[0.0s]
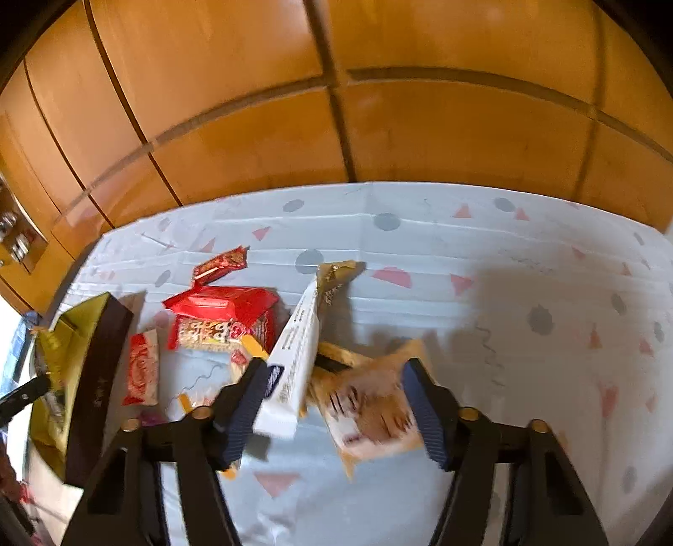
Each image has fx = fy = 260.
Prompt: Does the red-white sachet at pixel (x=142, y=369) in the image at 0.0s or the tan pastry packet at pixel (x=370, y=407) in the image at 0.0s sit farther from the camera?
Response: the red-white sachet

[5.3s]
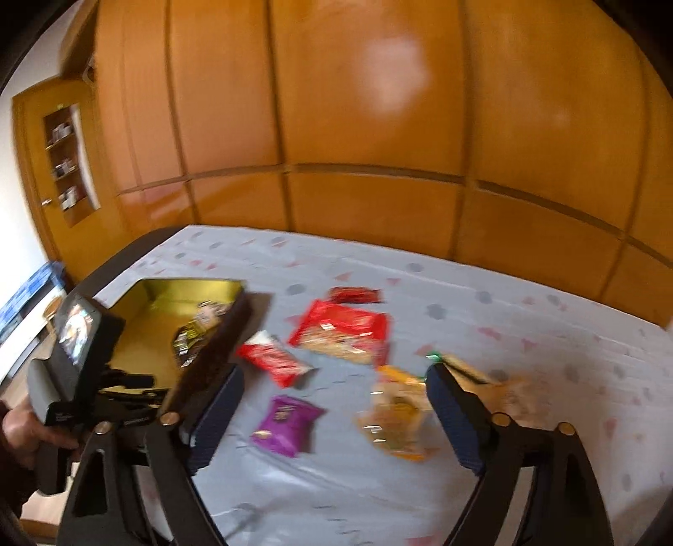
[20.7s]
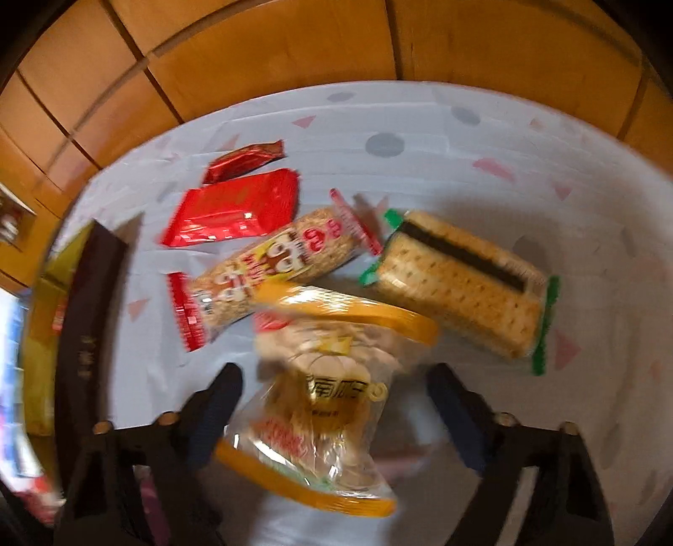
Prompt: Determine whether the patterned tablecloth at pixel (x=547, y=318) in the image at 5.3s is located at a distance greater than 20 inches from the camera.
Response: no

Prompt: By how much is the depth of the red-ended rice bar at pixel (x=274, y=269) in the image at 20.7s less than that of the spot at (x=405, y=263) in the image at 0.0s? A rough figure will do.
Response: 5 inches

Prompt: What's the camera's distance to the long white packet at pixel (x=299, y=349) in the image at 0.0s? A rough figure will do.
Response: ~7 inches

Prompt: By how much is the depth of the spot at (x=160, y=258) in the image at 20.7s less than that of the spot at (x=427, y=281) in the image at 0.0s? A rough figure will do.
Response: 2 inches

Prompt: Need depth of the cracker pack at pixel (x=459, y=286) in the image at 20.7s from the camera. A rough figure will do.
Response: ~4 inches

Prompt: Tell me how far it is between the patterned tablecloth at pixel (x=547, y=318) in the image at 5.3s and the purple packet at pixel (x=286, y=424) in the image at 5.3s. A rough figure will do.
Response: ~17 inches

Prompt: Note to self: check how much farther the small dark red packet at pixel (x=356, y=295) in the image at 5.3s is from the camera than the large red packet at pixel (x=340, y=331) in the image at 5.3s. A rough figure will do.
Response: ~2 inches

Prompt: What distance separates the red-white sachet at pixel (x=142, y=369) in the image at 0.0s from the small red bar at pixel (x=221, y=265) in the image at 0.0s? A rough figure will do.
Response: ~6 inches

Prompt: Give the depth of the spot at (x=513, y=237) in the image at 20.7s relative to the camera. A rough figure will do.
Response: ~5 inches

